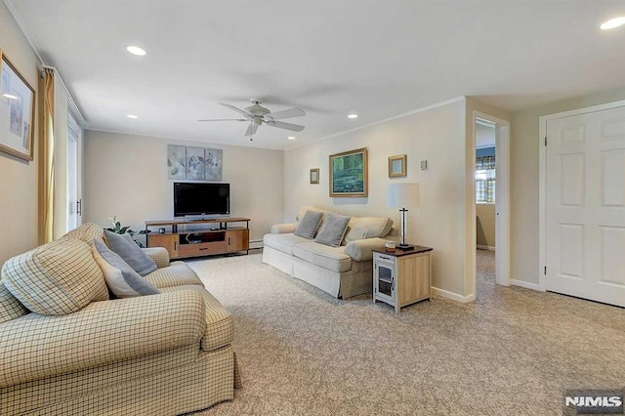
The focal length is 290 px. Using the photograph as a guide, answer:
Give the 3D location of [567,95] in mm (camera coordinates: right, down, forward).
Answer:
(2774, -1225, 3096)

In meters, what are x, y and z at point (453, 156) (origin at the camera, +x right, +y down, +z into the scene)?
(1.60, -0.58, 3.22)

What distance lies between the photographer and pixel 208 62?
2373mm

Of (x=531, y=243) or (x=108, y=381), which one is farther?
(x=531, y=243)

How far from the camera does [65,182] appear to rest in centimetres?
306

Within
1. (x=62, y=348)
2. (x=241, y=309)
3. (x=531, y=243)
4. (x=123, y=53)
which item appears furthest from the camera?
(x=531, y=243)

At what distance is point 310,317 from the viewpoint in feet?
9.04

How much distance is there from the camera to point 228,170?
5996 mm

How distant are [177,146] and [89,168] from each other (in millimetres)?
1426

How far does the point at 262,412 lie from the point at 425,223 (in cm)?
276

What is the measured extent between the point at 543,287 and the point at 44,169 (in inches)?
209

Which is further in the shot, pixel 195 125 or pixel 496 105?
pixel 195 125

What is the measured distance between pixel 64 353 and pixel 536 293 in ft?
14.3

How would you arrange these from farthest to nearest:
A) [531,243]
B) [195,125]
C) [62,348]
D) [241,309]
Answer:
[195,125], [531,243], [241,309], [62,348]

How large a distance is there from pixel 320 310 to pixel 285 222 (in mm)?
3854

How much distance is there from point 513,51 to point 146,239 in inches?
209

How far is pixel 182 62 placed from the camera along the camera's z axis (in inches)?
93.6

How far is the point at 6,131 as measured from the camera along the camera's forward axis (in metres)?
1.76

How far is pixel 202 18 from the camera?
5.89 feet

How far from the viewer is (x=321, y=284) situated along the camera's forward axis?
3.52m

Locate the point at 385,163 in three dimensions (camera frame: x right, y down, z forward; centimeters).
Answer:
(104, -64, 408)

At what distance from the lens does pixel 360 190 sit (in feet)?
14.6

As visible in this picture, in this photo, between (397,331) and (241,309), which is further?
(241,309)
